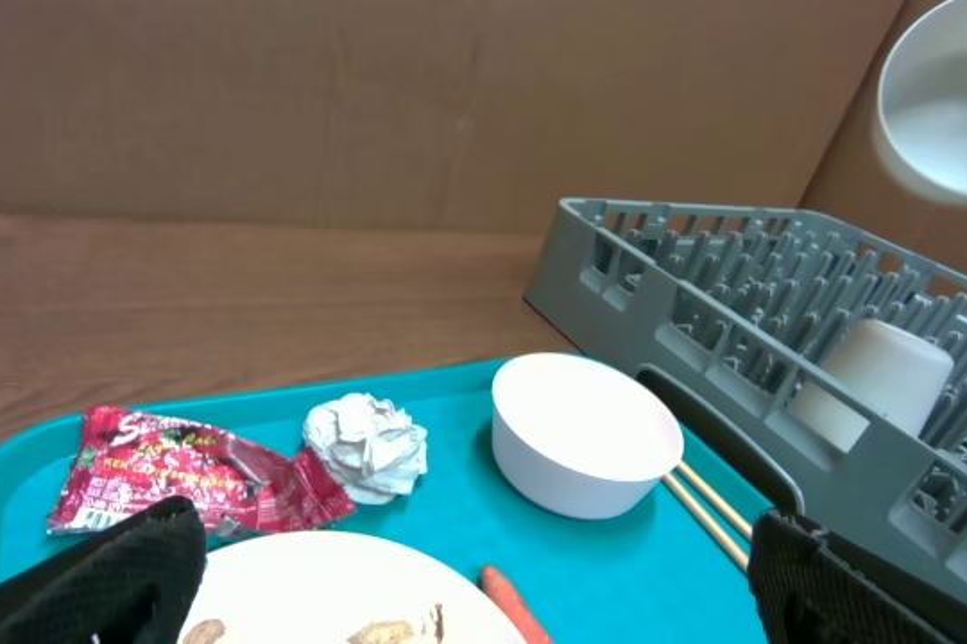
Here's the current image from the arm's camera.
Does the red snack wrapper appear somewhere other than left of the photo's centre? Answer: no
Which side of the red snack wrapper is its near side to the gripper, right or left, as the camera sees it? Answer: right
